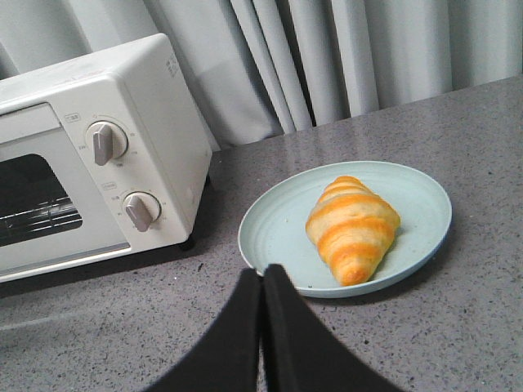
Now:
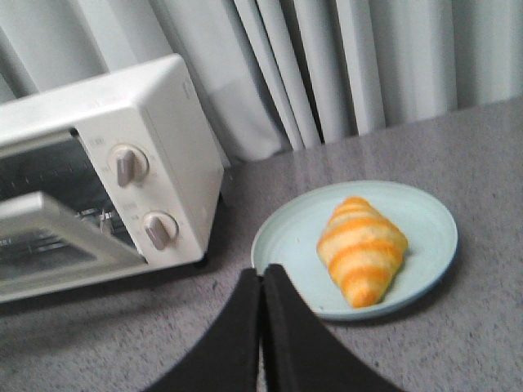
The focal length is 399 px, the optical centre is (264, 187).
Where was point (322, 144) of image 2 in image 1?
[313, 126]
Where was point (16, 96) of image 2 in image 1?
out of view
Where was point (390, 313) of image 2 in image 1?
[381, 290]
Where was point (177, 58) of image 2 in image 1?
[162, 36]
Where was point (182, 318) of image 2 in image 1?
[166, 300]
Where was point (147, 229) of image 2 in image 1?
[128, 209]
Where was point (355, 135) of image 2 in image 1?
[348, 117]
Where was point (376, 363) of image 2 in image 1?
[366, 341]
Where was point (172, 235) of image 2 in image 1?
[155, 216]
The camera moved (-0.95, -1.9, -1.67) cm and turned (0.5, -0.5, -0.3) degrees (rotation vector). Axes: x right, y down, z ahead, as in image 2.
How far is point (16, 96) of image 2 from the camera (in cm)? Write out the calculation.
In image 1: out of view, so can't triangulate
Estimated depth ≈ 70.6 cm
